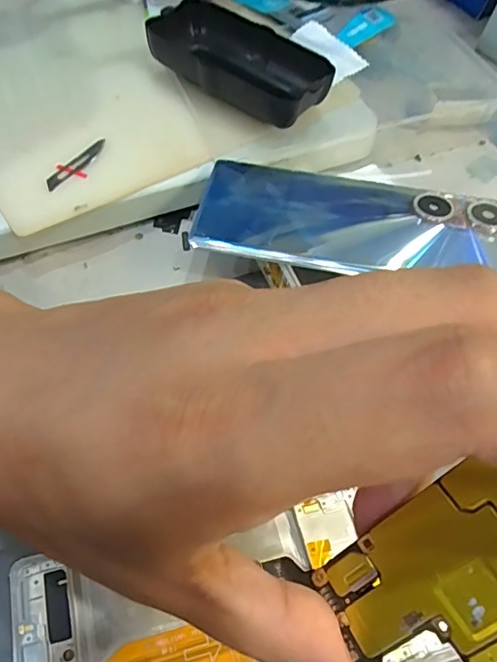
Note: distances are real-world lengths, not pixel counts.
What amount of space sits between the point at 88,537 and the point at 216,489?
33mm

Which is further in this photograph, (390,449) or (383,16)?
(383,16)

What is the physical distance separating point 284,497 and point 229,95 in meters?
0.27

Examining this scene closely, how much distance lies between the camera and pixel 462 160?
1.120 feet

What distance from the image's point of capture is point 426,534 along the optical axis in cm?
10.8

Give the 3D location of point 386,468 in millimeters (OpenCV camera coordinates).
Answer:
(19, 19, 67)

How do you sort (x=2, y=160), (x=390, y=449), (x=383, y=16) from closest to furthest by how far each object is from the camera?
1. (x=390, y=449)
2. (x=2, y=160)
3. (x=383, y=16)

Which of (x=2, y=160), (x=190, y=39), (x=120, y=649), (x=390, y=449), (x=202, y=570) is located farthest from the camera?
(x=190, y=39)

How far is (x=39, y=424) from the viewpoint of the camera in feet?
0.30

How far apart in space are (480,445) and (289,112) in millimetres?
253

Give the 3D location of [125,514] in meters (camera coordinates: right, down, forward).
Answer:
(-0.020, 0.030, 0.077)

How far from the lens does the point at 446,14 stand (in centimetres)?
44.4

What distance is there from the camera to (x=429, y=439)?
0.07m

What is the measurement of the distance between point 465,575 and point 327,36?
35.1 centimetres

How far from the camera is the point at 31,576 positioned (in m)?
0.17

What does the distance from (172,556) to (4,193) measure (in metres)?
0.24

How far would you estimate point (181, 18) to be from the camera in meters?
0.31

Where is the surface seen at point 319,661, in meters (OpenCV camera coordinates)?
(0.016, 0.073, 0.105)

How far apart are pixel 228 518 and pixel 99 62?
343 mm

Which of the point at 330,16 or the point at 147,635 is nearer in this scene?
the point at 147,635

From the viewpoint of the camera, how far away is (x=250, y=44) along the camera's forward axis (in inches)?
12.45

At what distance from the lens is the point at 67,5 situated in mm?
376

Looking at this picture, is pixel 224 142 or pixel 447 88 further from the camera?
pixel 447 88
